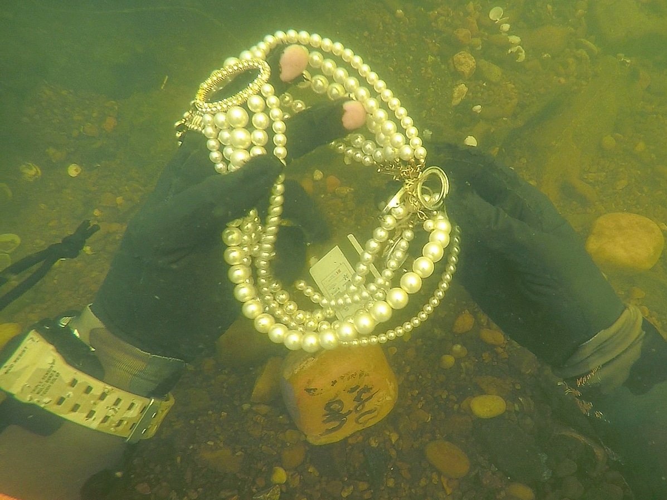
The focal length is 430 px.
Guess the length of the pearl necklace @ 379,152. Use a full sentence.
Based on the photo, the length of the pearl necklace @ 379,152 is estimated at 21.1 centimeters.

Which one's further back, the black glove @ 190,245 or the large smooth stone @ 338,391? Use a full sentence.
Comparing the black glove @ 190,245 with the large smooth stone @ 338,391, the object at greater depth is the large smooth stone.

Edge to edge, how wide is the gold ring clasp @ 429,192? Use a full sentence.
The gold ring clasp @ 429,192 is approximately 2.8 centimeters in width.

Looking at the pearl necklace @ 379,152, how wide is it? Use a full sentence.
Measured across, the pearl necklace @ 379,152 comes to 14.0 centimeters.

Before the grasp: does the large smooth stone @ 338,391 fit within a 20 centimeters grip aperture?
Yep

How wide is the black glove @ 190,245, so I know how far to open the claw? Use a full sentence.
The real width of the black glove @ 190,245 is roughly 9.2 centimeters.

